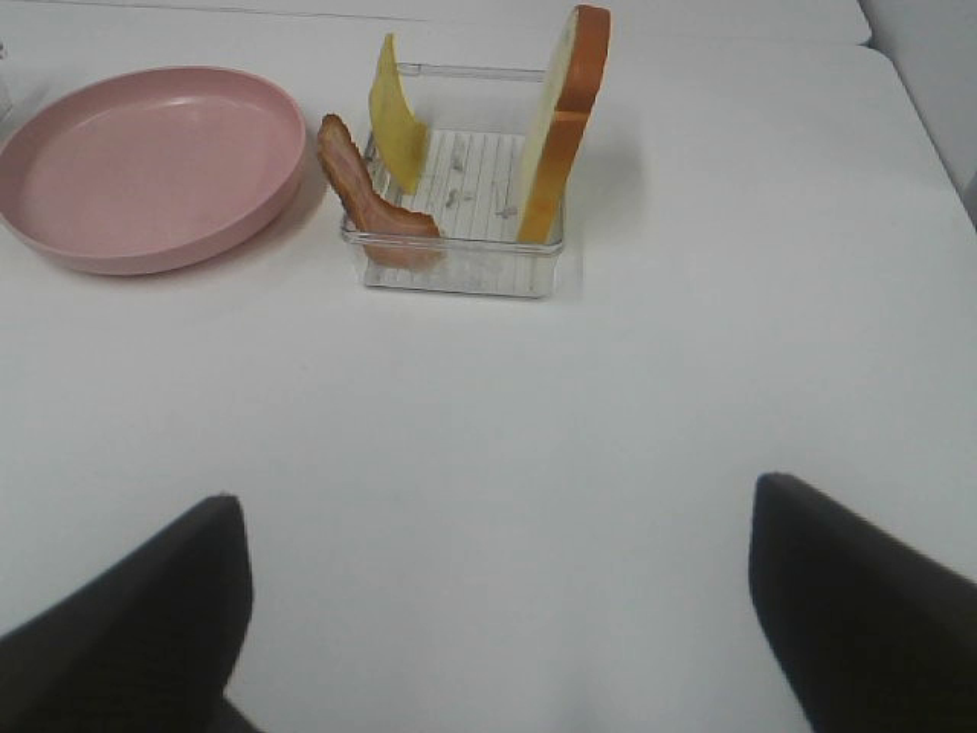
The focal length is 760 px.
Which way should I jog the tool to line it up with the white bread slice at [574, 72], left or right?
Going by the photo, right.
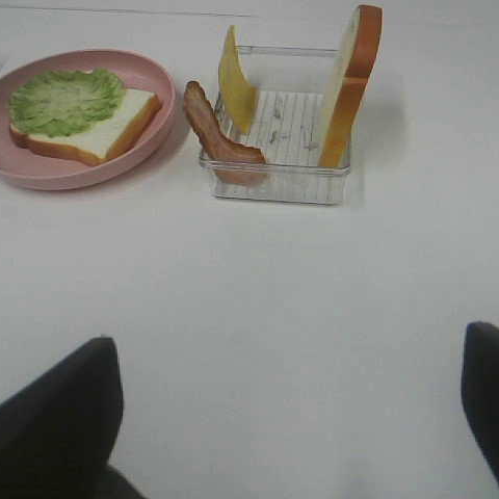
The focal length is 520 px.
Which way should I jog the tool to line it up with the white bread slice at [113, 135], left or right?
Going by the photo, left.
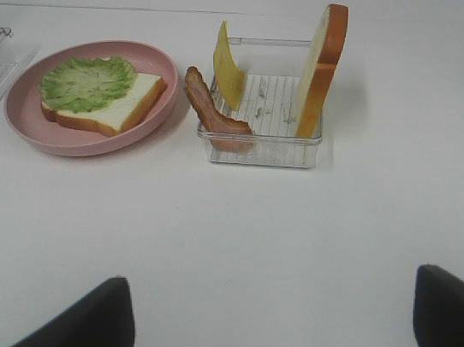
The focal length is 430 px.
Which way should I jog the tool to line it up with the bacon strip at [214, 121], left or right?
Going by the photo, left.
